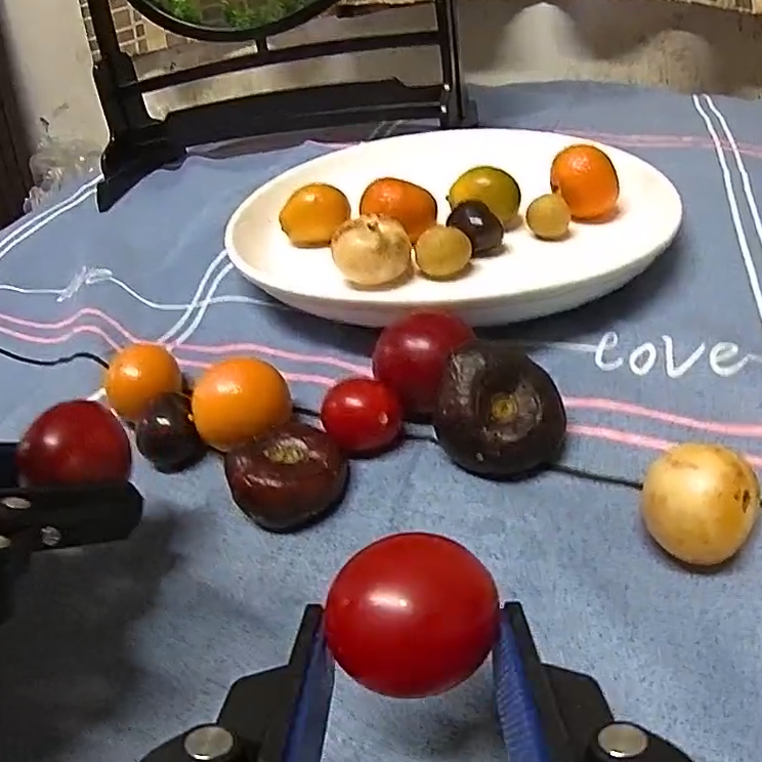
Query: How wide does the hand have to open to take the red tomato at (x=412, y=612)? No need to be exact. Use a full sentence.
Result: The red tomato at (x=412, y=612) is approximately 0.03 m in width.
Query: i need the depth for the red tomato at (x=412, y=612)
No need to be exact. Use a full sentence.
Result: The red tomato at (x=412, y=612) is at a depth of 0.11 m.
